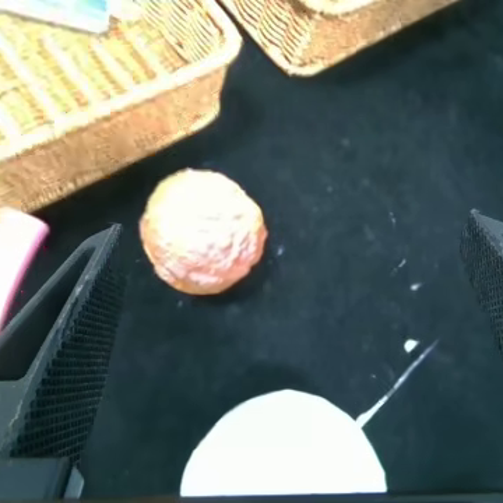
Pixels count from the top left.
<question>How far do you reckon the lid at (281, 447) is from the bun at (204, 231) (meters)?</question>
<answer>I'd say 0.119m.</answer>
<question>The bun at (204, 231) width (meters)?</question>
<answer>Roughly 0.074m.</answer>
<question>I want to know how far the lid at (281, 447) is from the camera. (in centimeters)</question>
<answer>Estimated at 22.6cm.</answer>
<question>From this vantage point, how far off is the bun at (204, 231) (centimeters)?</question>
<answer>Looks like 24.7cm.</answer>
